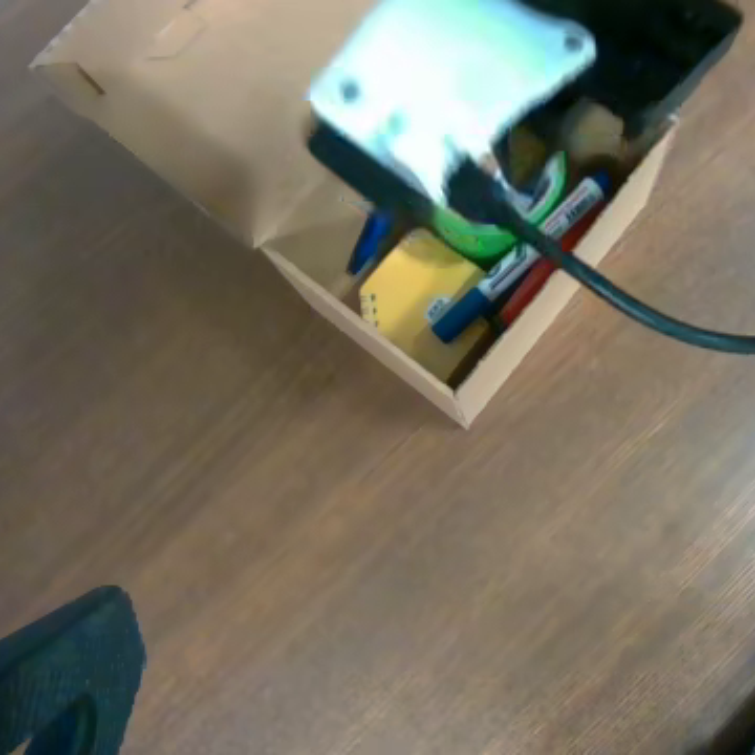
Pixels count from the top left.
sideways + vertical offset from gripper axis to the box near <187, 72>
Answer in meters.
0.163 meters to the left / 0.060 meters up
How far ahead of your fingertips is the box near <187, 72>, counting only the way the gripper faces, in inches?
approx. 13.5 inches
